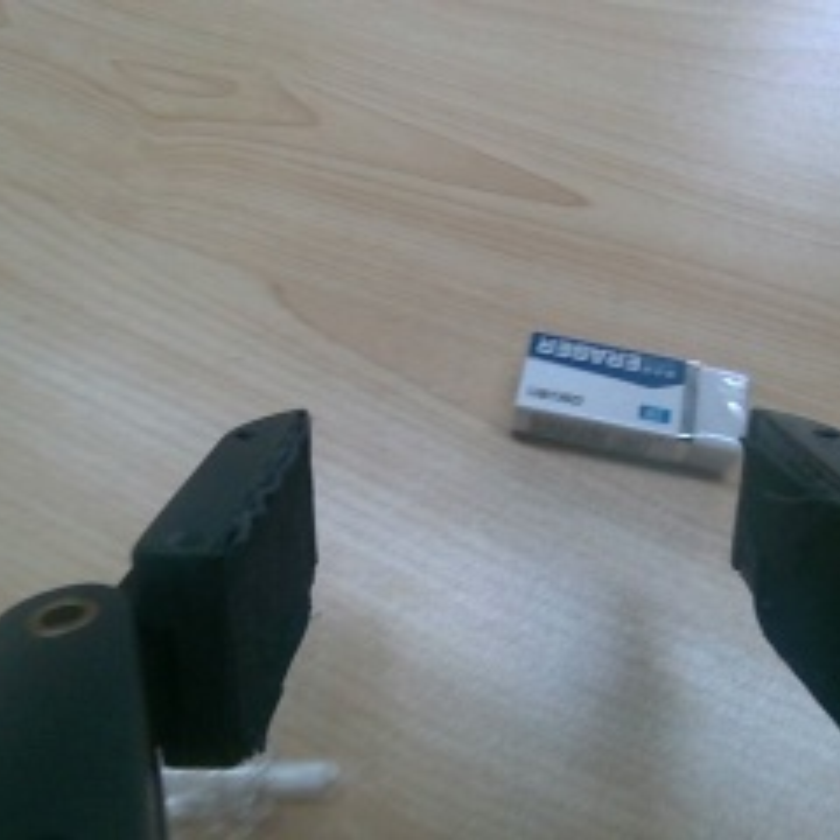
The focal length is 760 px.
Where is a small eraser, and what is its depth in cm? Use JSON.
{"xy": [617, 400], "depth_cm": 14.2}
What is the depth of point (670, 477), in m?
0.15
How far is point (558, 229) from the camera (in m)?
0.17
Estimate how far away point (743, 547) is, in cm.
9.4
